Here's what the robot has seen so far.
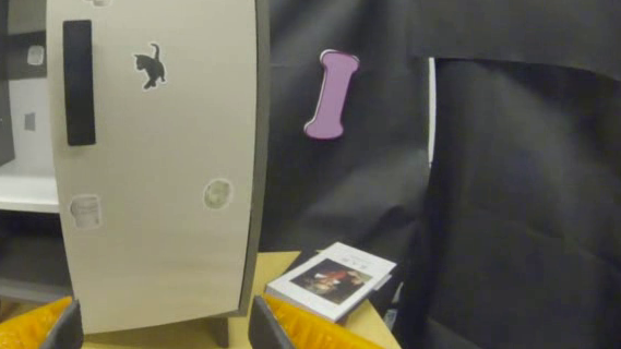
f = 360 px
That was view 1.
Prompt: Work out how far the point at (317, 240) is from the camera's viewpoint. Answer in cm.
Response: 118.7 cm.

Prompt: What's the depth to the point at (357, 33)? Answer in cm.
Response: 100.8 cm.

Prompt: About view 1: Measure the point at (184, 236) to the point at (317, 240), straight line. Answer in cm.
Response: 77.7 cm.

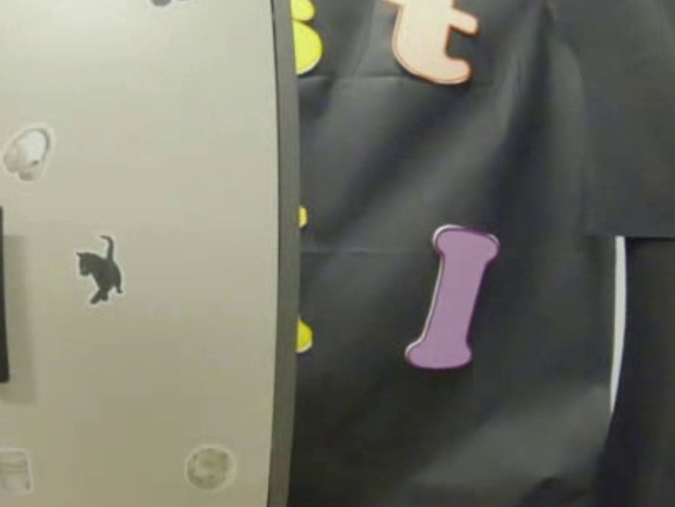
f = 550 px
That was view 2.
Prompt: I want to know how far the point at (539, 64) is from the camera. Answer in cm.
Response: 103.1 cm.

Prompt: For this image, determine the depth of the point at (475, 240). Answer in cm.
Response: 99.5 cm.

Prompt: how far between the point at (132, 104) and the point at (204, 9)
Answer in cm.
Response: 11.9 cm.

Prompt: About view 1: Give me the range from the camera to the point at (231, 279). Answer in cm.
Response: 51.3 cm.

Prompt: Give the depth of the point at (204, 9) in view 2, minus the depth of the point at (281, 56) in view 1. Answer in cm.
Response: -54.2 cm.

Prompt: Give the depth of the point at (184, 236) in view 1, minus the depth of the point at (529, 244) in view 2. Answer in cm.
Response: -55.7 cm.

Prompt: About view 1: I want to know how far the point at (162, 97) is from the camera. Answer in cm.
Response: 38.0 cm.

